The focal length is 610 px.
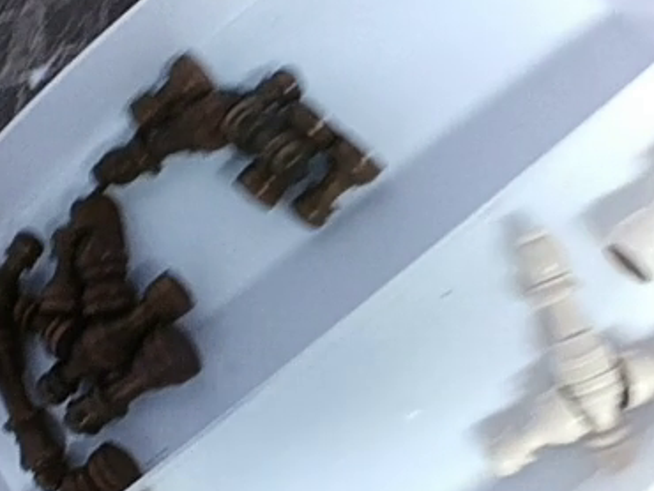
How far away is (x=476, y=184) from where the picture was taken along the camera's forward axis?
169 millimetres

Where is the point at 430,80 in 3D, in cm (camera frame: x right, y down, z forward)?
(3.0, -4.9, 17.4)

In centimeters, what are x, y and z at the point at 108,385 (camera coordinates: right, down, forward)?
(-6.5, 4.1, 16.9)

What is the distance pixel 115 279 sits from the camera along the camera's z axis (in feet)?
0.56

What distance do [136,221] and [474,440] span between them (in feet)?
0.40

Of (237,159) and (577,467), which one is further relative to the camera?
(237,159)

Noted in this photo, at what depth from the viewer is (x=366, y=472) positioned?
0.540 feet

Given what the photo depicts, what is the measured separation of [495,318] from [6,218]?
159 millimetres

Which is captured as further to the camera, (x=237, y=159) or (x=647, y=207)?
(x=237, y=159)

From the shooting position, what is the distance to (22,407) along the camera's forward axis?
0.17 m

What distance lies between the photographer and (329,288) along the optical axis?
0.564 feet

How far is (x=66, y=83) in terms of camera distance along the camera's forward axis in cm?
15.8

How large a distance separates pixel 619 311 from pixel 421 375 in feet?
0.20

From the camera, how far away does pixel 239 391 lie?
0.567 ft

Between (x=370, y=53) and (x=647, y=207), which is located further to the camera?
(x=370, y=53)

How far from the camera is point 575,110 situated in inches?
6.57

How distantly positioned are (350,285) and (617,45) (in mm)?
111

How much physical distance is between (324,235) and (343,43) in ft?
0.20

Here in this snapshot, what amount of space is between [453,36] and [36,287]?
0.15 meters

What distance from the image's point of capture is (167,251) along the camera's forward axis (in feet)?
0.59

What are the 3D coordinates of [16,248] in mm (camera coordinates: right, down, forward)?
(-99, 0, 176)
